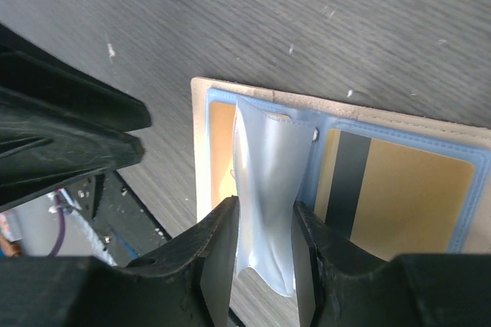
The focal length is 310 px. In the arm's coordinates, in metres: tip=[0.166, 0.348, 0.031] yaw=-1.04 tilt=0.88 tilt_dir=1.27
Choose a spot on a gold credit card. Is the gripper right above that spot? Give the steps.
Gold credit card: at (395, 187)
Where the gripper would land: (261, 205)
Error right in the picture ~ 0.057 m
Error up in the picture ~ 0.018 m
Picture right, in the arm's axes = (cos(yaw), sin(yaw)) = (cos(-1.04), sin(-1.04)) = (0.506, -0.862)
Picture up, in the arm's axes = (-sin(yaw), cos(yaw)) = (0.862, 0.506)
Move = error right * picture right + error up * picture up = 0.057 * (0.506, -0.862) + 0.018 * (0.862, 0.506) = (0.044, -0.040) m
Goal = tip + move = (0.166, 0.348) + (0.044, -0.040) = (0.210, 0.308) m
Distance to move = sqrt(0.044**2 + (-0.040)**2) = 0.059 m
Lined up (within 0.02 m)? 0.059 >= 0.02, so no
